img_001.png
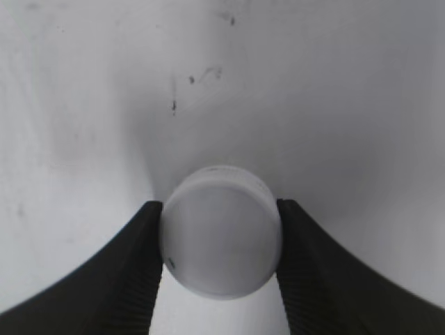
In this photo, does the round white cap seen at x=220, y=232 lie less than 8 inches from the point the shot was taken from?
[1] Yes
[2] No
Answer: [1] Yes
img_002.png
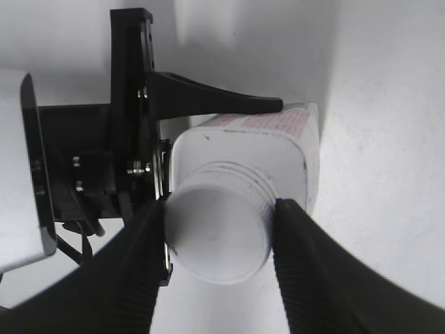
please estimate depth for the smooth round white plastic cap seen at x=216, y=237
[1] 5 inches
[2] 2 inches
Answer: [1] 5 inches
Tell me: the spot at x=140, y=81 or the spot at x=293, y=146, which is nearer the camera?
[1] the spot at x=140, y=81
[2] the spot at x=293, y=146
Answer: [2] the spot at x=293, y=146
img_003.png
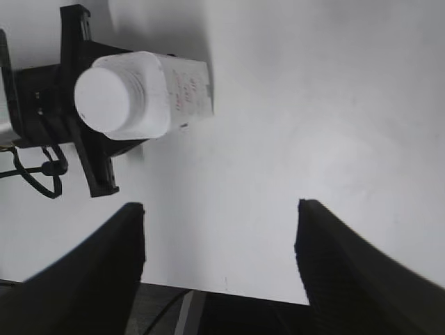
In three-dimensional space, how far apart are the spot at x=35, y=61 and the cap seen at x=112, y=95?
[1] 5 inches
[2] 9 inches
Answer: [2] 9 inches
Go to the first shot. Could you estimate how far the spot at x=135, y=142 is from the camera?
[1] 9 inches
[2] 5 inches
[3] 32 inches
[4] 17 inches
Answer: [2] 5 inches
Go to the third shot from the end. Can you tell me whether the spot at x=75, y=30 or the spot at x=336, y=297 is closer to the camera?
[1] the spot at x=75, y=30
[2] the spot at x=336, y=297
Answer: [2] the spot at x=336, y=297
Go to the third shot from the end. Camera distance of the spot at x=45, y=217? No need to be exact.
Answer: 5 inches.
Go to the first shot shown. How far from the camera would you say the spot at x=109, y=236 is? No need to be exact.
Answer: 5 inches.
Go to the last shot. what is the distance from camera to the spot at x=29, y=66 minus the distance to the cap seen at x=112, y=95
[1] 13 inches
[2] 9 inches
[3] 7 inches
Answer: [3] 7 inches
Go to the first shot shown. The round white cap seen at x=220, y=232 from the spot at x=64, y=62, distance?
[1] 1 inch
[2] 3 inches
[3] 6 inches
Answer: [2] 3 inches
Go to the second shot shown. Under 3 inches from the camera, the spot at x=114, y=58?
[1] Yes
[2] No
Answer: [2] No
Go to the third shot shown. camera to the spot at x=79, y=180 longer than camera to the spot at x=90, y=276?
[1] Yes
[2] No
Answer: [1] Yes
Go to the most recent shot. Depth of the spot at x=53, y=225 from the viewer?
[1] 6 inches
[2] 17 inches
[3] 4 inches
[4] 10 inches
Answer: [2] 17 inches
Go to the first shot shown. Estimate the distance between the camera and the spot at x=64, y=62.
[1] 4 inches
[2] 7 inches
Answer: [1] 4 inches
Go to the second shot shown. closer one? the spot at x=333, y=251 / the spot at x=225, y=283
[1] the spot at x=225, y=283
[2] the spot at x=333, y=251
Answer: [2] the spot at x=333, y=251
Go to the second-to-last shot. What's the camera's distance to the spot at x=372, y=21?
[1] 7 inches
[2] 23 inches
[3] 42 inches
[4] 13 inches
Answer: [1] 7 inches
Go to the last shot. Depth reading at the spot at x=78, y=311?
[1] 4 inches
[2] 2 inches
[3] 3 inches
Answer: [3] 3 inches
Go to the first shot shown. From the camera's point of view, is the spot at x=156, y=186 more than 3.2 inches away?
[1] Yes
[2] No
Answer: [1] Yes
